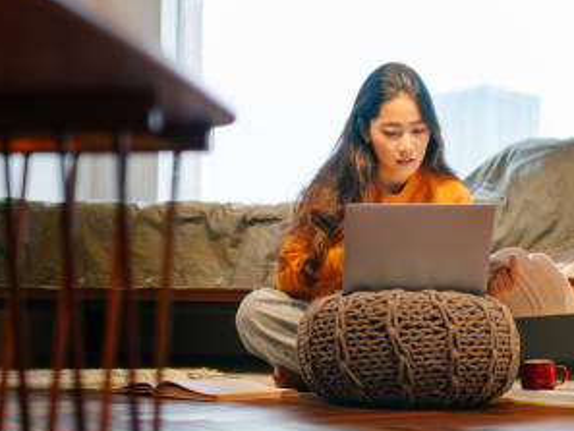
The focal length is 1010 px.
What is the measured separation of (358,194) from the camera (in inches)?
92.0

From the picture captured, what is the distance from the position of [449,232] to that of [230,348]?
201 centimetres

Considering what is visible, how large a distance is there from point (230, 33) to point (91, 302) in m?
1.70

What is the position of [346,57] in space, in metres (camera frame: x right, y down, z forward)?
(0.27, -0.71, 4.52)

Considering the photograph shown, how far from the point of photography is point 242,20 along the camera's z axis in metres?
4.67

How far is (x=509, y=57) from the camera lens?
4347mm

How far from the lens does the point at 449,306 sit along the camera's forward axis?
75.1 inches

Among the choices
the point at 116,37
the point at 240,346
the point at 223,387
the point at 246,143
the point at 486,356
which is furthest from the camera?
the point at 246,143

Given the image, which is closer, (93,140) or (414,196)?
(93,140)

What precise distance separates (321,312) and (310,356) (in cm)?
9

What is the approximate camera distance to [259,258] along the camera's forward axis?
10.5 ft

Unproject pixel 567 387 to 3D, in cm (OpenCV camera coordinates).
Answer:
(72, 44, 255)

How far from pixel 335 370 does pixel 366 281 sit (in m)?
0.19

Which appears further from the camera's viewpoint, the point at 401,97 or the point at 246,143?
the point at 246,143

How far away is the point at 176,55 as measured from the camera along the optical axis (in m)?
4.69

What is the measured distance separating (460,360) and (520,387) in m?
0.76

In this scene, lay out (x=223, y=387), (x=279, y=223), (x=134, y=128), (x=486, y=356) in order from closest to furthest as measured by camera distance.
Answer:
(x=134, y=128), (x=486, y=356), (x=223, y=387), (x=279, y=223)

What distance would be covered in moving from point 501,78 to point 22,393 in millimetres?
3711

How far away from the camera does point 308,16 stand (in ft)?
15.0

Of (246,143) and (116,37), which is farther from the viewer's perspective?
(246,143)

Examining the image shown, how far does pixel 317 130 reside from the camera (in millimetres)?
4515

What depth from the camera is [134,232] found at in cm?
330

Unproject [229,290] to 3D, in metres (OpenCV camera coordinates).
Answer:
(-0.18, 0.24, 3.19)
